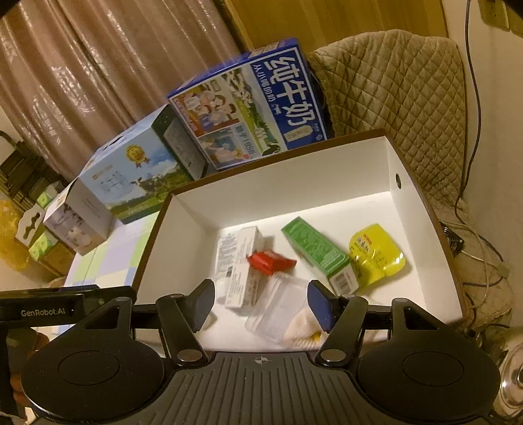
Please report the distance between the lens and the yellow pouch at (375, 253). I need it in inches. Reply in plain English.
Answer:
The range from the camera to the yellow pouch at (375, 253) is 11 inches.
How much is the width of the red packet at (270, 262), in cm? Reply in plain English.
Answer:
The breadth of the red packet at (270, 262) is about 3 centimetres.
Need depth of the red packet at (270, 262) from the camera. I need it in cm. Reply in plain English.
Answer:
From the viewpoint of this photo, the red packet at (270, 262) is 31 centimetres away.
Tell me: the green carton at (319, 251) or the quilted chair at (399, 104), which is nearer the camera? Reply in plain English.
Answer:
Between the green carton at (319, 251) and the quilted chair at (399, 104), the one more in the foreground is the green carton.
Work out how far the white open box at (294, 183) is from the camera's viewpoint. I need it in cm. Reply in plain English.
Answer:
The white open box at (294, 183) lies at roughly 35 centimetres from the camera.
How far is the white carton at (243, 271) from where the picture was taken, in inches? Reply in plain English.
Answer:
The white carton at (243, 271) appears at a camera distance of 13 inches.
